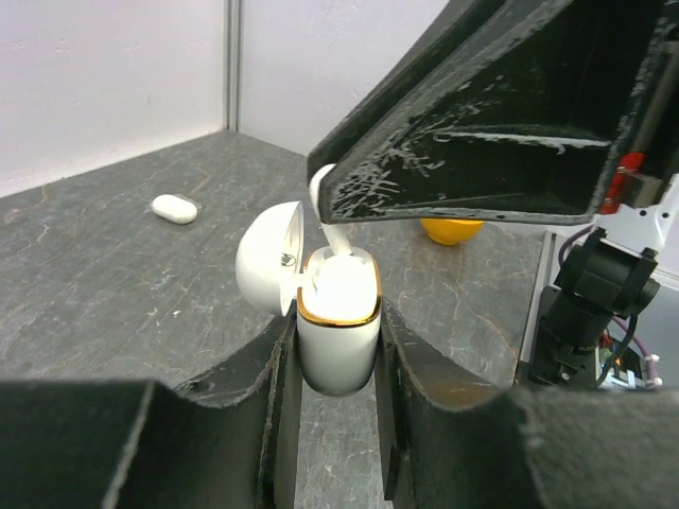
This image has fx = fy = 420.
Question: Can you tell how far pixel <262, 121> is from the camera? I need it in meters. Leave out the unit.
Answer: 0.939

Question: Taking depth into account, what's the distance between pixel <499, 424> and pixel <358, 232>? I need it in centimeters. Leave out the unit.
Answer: 61.9

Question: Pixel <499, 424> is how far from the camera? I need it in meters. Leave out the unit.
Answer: 0.039

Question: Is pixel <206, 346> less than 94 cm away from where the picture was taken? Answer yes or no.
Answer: Yes

